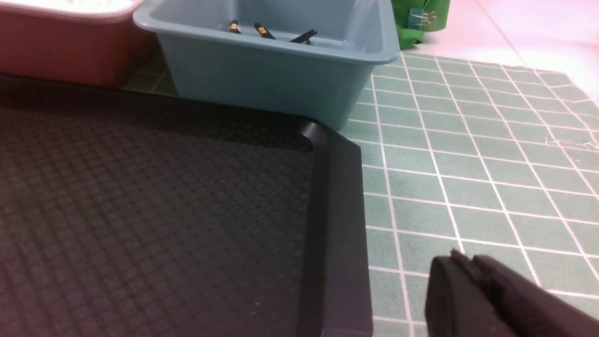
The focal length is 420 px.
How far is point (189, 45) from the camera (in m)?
0.362
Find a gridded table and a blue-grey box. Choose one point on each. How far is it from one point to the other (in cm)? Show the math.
Gridded table: pixel (491, 164), depth: about 41.7 cm
Blue-grey box: pixel (281, 79), depth: about 38.2 cm
Gap in the image plane: about 21.6 cm
Depth gap = 41.7 - 38.2 = 3.5 cm
Straight-line distance = sqrt(gap in the image plane^2 + depth gap^2) = sqrt(21.6^2 + 3.5^2) = 21.9 cm
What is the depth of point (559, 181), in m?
0.405
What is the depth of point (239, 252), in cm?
28.7
